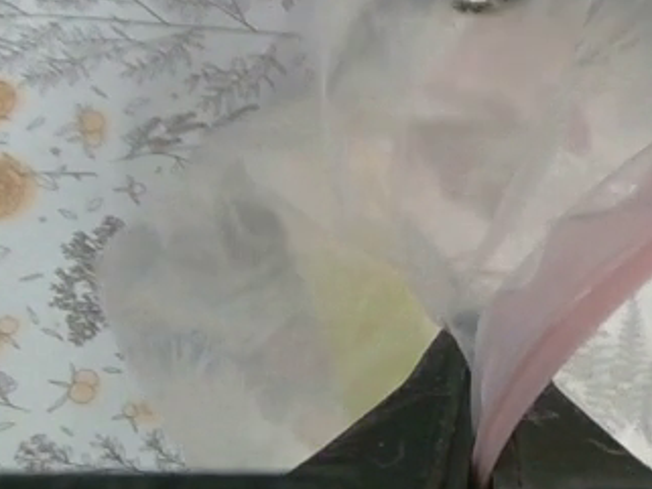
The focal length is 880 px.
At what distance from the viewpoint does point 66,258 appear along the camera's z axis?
41.7 cm

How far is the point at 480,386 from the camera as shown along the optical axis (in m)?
0.11

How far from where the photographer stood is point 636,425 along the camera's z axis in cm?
39.2

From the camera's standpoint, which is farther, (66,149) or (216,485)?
(66,149)

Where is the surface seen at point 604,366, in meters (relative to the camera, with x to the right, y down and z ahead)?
(0.130, 0.058, 0.395)

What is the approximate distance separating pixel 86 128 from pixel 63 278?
0.223 feet

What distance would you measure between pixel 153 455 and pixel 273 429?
0.177 ft

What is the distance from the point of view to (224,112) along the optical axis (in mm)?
415

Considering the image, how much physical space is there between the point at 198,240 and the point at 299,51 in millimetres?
99

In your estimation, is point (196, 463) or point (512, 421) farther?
point (196, 463)

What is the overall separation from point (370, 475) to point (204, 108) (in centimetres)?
34.9

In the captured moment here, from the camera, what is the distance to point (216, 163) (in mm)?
408

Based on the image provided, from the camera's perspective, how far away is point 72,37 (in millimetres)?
423

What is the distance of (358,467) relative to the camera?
0.09 metres

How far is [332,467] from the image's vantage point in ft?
0.28

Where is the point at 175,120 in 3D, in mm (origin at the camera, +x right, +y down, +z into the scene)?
(-66, -57, 417)

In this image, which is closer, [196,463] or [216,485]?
[216,485]
